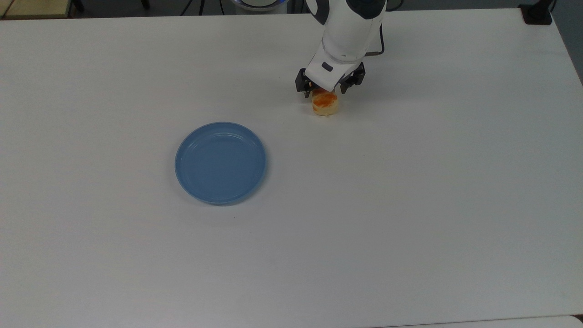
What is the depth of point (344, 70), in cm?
75.3
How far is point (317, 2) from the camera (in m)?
0.69
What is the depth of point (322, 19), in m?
0.71
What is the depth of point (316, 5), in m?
0.69
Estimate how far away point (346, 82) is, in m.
0.90
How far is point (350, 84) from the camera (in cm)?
92.2
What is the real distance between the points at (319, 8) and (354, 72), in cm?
21.7
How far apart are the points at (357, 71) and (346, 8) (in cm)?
25.4
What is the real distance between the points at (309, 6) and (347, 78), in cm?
17.5
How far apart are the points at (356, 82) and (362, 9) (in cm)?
29.4
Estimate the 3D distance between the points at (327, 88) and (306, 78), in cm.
10.8
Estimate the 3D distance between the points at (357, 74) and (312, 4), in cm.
22.4
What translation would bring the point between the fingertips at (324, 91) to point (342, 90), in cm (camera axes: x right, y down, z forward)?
4.3, -0.3, 0.1
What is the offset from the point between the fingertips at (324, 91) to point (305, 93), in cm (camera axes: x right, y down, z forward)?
-4.5, 0.8, -2.7
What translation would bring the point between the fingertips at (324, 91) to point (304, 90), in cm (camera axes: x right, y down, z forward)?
-4.9, 0.6, -4.4
